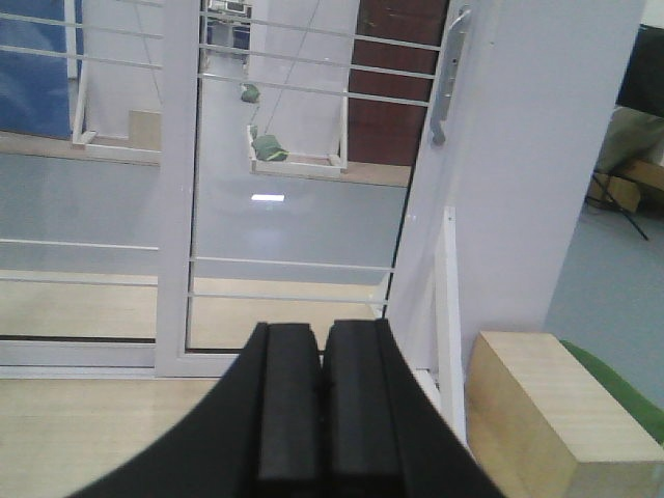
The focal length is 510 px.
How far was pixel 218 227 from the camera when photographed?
1338mm

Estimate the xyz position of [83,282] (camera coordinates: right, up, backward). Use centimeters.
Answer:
(-62.3, -14.8, -135.3)

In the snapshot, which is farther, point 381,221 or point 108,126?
point 381,221

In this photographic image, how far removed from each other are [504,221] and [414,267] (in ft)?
0.928

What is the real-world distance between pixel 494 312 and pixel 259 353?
1.554 metres

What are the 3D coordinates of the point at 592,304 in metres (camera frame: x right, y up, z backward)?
(1.222, -0.352, -2.323)

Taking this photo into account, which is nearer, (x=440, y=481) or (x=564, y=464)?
(x=440, y=481)

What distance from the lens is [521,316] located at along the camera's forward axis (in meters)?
1.566

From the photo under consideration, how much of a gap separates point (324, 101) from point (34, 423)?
1049 mm

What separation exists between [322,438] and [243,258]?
51.50 inches

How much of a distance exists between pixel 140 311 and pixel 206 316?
0.614ft

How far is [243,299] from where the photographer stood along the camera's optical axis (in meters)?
1.442

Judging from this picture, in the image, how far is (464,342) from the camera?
5.127ft

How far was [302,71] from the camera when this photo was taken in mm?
1209

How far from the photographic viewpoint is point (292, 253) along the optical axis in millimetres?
1389

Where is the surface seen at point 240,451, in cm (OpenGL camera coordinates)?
(-1.2, -3.3, -7.6)

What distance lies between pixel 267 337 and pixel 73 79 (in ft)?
4.011

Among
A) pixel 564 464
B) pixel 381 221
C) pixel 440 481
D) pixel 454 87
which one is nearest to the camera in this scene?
pixel 440 481

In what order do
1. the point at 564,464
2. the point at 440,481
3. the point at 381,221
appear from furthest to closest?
1. the point at 381,221
2. the point at 564,464
3. the point at 440,481

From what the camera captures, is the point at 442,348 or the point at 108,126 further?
the point at 442,348

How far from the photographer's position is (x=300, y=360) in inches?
4.02

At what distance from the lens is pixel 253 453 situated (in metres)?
0.078

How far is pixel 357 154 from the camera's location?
1.317 m
